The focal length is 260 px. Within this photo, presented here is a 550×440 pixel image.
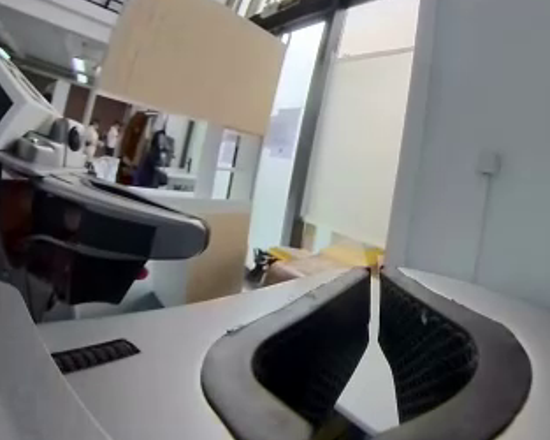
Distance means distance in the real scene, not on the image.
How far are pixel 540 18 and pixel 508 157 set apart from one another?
0.58m

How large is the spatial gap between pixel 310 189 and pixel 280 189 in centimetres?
33.1

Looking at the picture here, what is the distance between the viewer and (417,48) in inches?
34.31

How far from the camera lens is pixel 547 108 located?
1.678ft

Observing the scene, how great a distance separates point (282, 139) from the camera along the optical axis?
2196 millimetres

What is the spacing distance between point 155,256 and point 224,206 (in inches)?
60.72

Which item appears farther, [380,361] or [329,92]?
[329,92]

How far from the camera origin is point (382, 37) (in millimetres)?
1389

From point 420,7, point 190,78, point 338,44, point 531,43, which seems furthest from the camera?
point 338,44

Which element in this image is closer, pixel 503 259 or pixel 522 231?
pixel 522 231

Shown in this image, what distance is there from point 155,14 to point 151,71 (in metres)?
0.27

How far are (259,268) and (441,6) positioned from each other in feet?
5.49

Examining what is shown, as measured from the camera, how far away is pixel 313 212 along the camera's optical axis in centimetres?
192.4

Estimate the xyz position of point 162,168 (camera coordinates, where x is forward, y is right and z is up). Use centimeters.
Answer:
(344.2, -143.6, 58.7)

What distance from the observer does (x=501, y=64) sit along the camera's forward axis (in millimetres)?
609

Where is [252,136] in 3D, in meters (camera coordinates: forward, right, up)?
(1.756, -0.168, 0.538)

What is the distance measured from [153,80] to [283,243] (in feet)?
4.46

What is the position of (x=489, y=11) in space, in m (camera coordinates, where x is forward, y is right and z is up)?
(0.594, 0.812, 0.808)

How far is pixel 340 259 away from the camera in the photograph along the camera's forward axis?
6.009 ft

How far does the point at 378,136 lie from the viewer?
1.45 m

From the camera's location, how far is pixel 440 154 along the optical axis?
859 mm

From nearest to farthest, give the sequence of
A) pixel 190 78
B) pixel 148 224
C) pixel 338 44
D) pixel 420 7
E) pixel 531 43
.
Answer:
pixel 148 224 → pixel 531 43 → pixel 420 7 → pixel 190 78 → pixel 338 44

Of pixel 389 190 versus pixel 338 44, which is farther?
pixel 338 44
